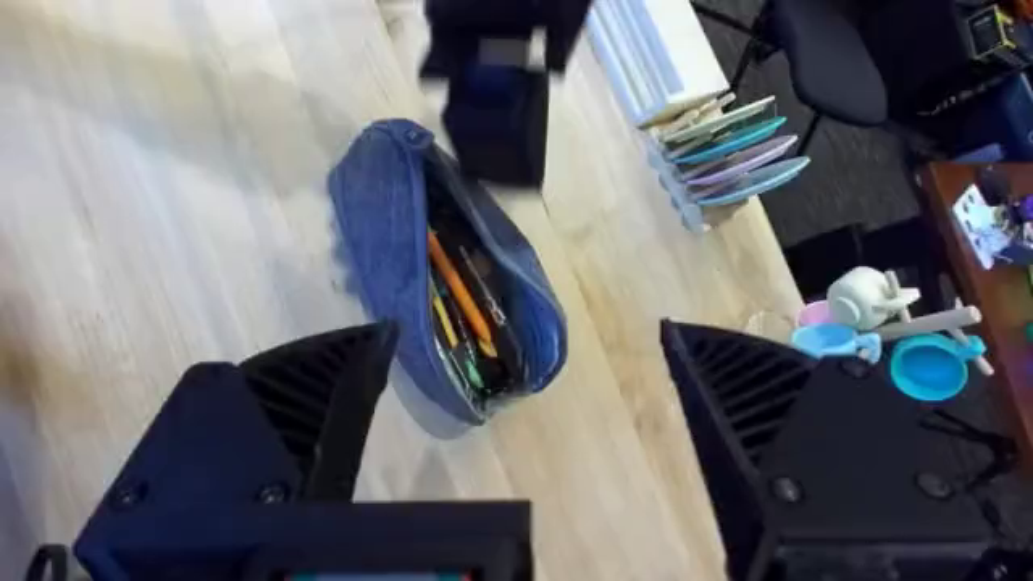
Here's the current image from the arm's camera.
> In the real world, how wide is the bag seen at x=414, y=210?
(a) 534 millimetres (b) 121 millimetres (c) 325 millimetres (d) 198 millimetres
(b)
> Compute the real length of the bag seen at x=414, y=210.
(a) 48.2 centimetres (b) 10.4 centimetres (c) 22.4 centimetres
(c)
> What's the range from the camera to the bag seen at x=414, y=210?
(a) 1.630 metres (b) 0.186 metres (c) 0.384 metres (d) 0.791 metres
(c)
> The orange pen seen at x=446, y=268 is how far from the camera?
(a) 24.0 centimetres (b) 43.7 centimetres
(b)
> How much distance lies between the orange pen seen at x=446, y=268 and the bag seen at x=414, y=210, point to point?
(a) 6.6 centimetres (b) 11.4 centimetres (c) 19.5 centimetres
(a)
